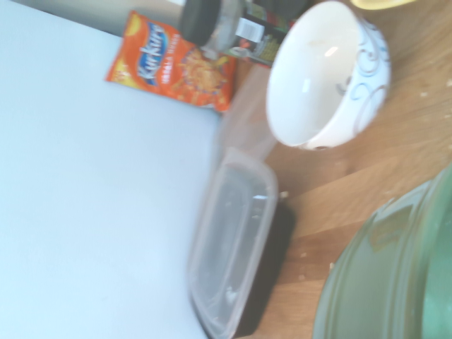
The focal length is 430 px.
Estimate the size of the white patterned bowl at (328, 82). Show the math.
Physical size ≈ 13.0 cm
Edge pixels: (289, 145), (363, 20)
Size in the image = √((363 - 289)² + (145 - 20)²) = 145 px
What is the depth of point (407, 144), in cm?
37.8
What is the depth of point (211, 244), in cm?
53.6
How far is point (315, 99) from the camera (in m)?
0.476
